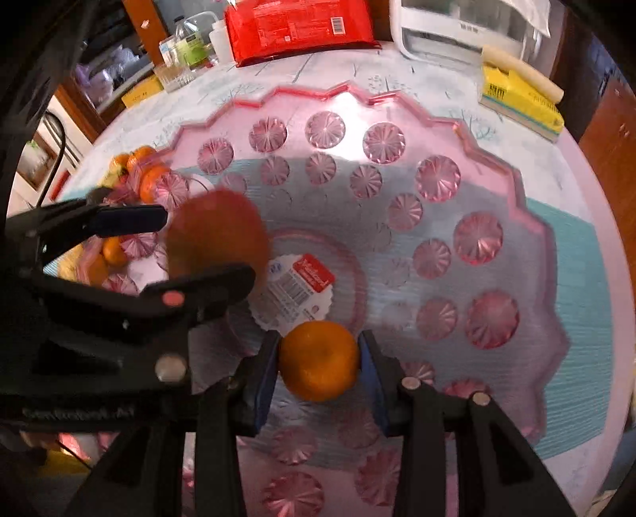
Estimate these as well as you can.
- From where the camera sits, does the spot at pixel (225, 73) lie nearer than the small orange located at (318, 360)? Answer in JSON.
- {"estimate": false}
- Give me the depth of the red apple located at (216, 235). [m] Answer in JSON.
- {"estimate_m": 0.106}
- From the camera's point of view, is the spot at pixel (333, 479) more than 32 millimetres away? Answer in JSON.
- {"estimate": true}
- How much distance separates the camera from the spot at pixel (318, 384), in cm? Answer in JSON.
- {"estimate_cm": 9.4}
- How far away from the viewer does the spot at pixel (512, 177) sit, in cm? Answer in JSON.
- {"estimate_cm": 8.7}
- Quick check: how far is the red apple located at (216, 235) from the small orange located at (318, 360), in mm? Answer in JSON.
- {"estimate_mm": 72}
